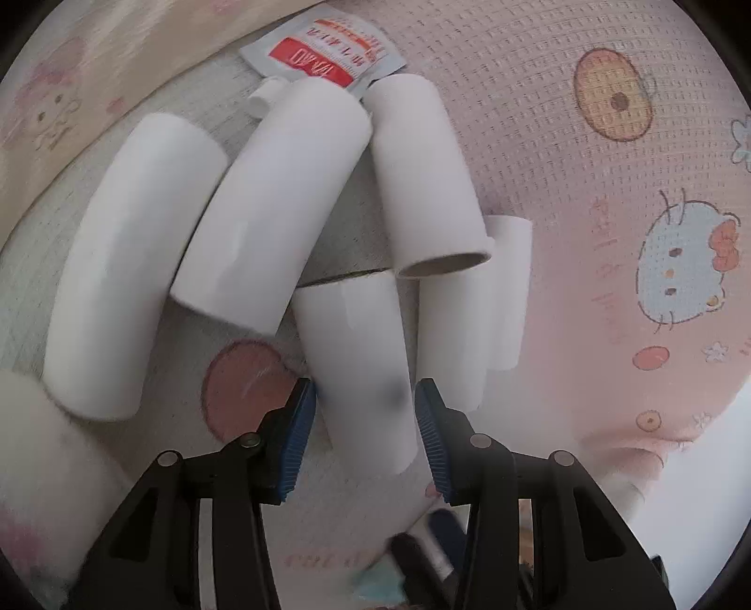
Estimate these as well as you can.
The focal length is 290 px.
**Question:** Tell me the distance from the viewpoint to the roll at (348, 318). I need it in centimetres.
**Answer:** 10.5 cm

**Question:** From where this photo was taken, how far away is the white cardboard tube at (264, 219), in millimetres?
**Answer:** 81 mm

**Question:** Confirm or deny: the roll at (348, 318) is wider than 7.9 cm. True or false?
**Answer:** false

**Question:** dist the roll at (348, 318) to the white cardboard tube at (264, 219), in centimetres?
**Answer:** 4.6 cm

